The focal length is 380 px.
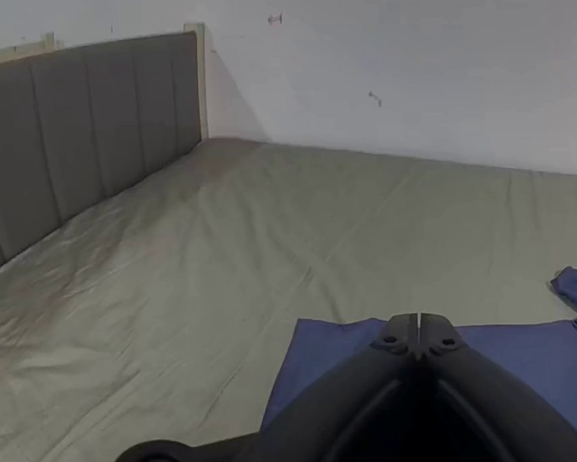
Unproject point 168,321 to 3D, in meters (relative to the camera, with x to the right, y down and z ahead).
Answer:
(-0.181, 0.134, 0.552)

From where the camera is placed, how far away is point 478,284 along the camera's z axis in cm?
56.6

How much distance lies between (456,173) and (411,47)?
0.389m

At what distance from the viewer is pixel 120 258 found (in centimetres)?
68.9

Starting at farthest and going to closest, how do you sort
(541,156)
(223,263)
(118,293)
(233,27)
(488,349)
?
1. (233,27)
2. (541,156)
3. (223,263)
4. (118,293)
5. (488,349)

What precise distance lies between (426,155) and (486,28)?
0.433 metres

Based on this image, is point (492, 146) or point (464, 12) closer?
point (464, 12)

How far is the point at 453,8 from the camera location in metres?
0.854

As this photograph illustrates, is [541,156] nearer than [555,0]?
No

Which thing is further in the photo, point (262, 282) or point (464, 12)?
point (464, 12)

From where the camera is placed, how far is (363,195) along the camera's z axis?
877 mm

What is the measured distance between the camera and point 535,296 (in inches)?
20.32

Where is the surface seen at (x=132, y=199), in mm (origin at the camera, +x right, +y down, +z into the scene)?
(-380, -60, 896)

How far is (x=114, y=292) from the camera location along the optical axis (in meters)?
0.606

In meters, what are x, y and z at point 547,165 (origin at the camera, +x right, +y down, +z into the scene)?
(0.789, -0.184, 0.964)

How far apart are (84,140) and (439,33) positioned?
96.8 cm

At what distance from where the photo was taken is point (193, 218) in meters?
0.807

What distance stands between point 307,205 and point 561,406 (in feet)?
2.062

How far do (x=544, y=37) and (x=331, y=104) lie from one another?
0.680 metres

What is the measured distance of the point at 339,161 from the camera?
1071mm

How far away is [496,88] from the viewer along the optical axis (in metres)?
0.917

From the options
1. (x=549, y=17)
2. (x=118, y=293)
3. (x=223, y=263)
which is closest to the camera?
(x=118, y=293)

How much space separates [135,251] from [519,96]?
3.467 feet
